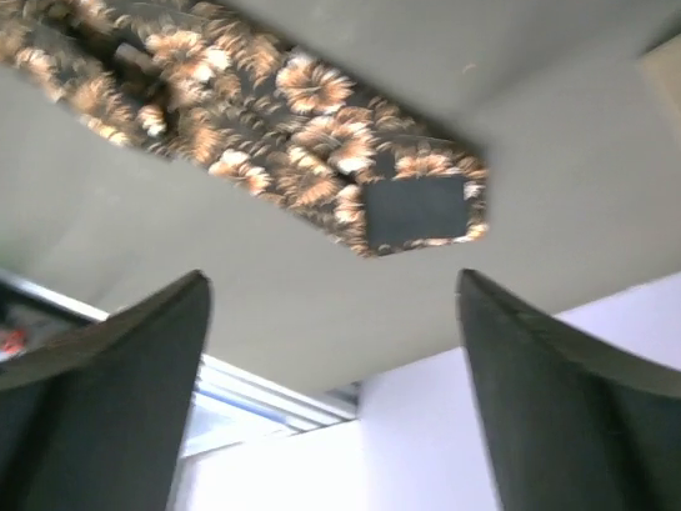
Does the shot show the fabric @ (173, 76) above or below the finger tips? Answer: above
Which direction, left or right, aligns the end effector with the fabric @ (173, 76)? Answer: left
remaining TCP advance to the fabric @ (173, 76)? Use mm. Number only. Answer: 68
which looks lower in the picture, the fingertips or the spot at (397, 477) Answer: the spot at (397, 477)
